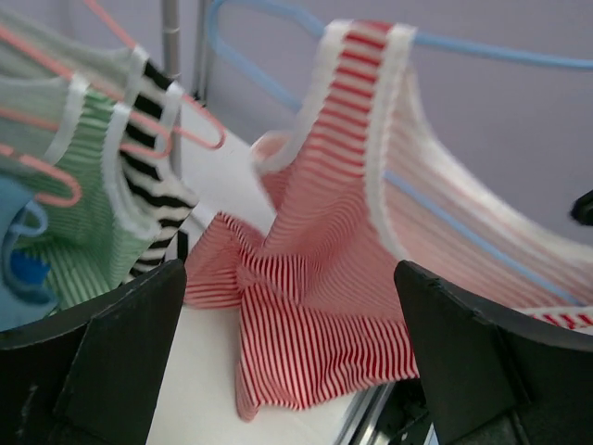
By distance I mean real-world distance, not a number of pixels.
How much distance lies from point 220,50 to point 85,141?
2.008 ft

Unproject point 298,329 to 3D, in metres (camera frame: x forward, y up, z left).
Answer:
(0.511, -0.147, -0.001)

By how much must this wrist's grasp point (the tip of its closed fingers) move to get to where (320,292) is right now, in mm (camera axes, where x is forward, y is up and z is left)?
(245, -53, -26)

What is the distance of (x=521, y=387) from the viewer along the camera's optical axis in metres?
0.070

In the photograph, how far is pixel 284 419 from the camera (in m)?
0.496

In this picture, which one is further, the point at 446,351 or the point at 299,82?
the point at 299,82

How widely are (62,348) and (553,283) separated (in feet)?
0.991

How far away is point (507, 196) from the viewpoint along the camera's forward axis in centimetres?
64.4

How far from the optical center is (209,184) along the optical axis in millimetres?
727

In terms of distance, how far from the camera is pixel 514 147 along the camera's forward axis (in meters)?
0.594

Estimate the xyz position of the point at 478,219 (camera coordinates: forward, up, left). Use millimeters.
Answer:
(252, 5, -127)

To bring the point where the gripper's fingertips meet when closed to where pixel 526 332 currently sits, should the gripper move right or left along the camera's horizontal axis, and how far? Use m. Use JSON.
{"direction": "right", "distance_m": 0.052}

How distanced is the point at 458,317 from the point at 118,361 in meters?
0.090

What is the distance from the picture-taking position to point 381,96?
0.678 feet

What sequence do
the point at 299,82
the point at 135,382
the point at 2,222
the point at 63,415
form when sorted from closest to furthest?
the point at 63,415
the point at 135,382
the point at 2,222
the point at 299,82

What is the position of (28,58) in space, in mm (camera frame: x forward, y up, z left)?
(358, 167, 270)

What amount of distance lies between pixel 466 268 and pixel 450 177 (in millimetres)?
79

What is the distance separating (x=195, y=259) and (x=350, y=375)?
26.8 cm

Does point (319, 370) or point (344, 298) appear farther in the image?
point (319, 370)

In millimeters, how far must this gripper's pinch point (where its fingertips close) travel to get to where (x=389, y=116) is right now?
120

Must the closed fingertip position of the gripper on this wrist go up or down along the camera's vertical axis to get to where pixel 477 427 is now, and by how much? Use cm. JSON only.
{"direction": "down", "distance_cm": 3.0}

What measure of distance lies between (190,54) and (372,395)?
0.813 m

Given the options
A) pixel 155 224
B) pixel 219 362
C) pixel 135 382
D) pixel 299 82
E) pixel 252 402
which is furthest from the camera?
pixel 299 82

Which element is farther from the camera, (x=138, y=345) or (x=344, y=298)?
(x=344, y=298)

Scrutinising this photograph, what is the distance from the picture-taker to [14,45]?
35.4 cm

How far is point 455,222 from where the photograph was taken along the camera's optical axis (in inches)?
10.18

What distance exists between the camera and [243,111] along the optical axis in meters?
0.896
